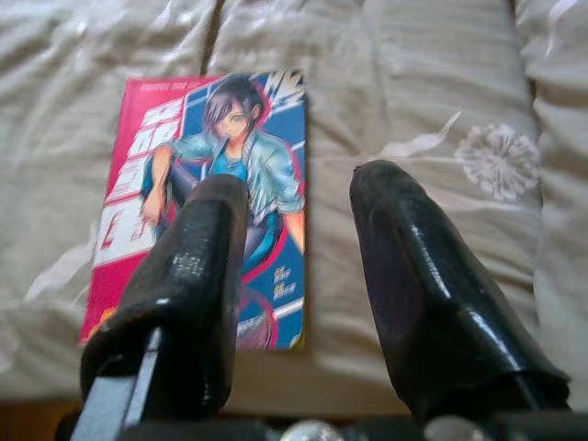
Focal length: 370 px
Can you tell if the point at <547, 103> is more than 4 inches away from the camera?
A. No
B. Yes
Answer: B.
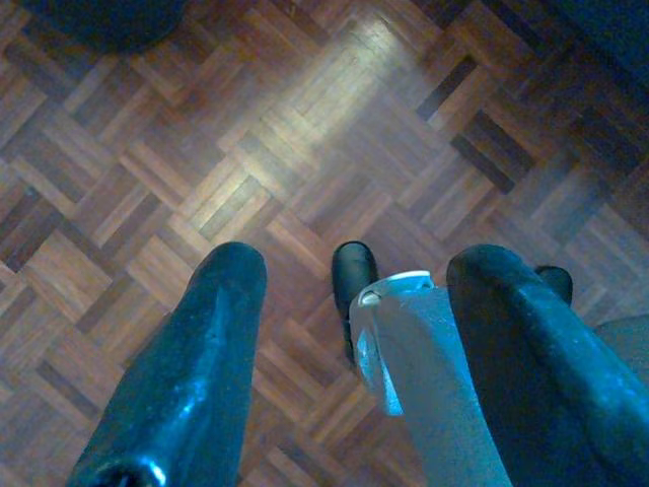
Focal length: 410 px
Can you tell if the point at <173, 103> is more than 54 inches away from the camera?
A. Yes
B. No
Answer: B.
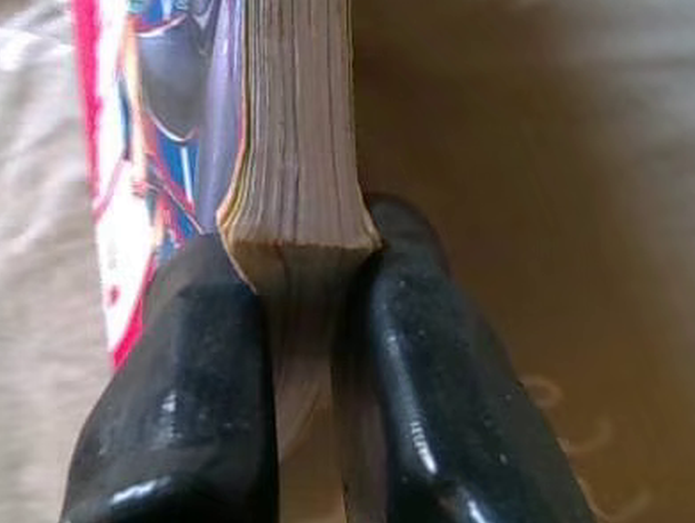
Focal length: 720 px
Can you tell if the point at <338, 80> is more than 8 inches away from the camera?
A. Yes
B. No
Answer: B.
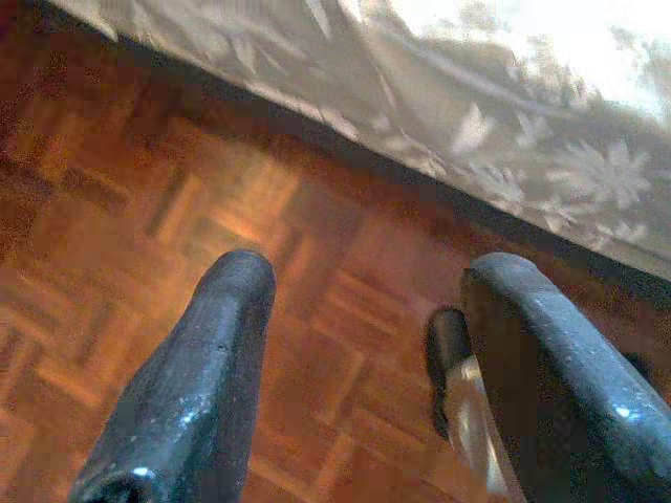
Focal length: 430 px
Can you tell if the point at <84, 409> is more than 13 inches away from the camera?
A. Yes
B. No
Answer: A.
